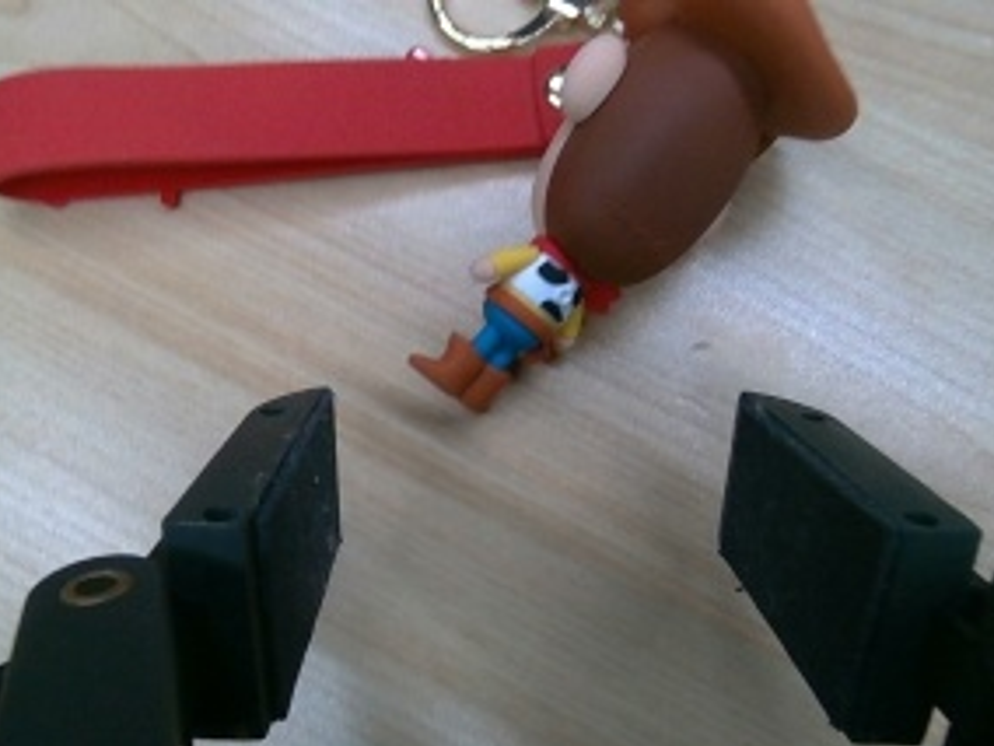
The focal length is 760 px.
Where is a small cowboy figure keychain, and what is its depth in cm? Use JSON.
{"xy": [680, 96], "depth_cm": 9.7}
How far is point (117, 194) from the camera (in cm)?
12.9
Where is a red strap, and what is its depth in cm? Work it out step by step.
Position in the image: (92, 131)
Edge pixels: (276, 66), (281, 178)
Apparent span = √((281 - 276)² + (178 - 66)²) = 112 px
True span ≈ 1.7 cm
Distance from the camera = focal length × true span / apparent span = 760 × 1.7 / 112 = 11.5 cm
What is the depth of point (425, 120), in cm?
12.2
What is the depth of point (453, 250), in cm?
12.6
